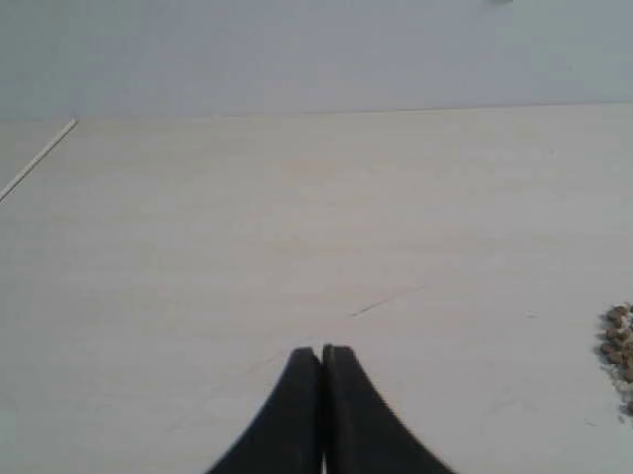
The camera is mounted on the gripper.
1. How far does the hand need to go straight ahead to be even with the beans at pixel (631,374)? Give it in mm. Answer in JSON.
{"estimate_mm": 174}
